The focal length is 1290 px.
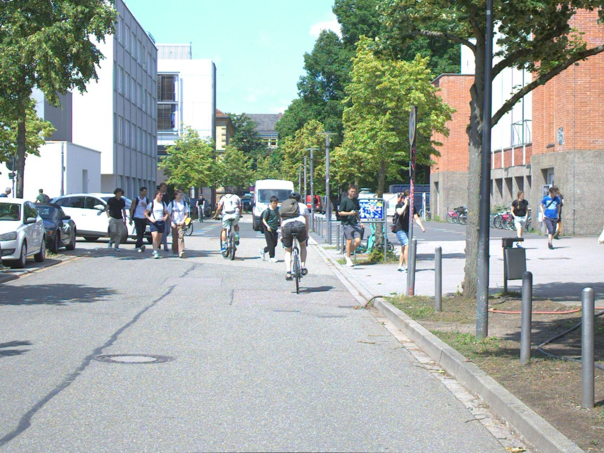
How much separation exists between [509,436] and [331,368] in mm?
3387

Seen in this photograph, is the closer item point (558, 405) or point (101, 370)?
point (558, 405)

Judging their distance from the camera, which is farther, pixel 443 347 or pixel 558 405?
pixel 443 347

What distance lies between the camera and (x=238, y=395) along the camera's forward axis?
398 inches

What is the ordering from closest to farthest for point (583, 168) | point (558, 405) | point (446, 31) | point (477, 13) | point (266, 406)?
1. point (558, 405)
2. point (266, 406)
3. point (477, 13)
4. point (446, 31)
5. point (583, 168)

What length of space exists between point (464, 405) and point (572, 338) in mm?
3888

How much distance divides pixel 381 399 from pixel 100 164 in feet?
232

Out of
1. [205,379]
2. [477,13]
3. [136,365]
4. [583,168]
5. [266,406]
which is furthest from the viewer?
[583,168]

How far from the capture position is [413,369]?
1184 cm

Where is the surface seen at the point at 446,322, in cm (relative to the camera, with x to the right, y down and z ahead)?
(170, 112, 1527)

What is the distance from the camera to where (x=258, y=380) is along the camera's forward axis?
36.2 ft

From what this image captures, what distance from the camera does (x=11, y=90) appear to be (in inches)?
1232

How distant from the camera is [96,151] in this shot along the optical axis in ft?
253

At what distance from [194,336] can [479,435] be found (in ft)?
21.3

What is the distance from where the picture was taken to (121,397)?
994 cm

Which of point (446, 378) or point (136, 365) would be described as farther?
point (136, 365)

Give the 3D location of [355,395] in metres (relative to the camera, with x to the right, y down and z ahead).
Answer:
(0.42, 1.32, 10.18)

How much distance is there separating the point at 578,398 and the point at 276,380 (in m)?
2.96

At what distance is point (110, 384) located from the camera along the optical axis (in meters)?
10.7

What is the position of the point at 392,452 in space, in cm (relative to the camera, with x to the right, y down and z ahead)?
(55, 138, 794)

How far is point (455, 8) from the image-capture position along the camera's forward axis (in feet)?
57.6

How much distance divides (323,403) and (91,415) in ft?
5.88

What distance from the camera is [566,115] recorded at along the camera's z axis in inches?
1974
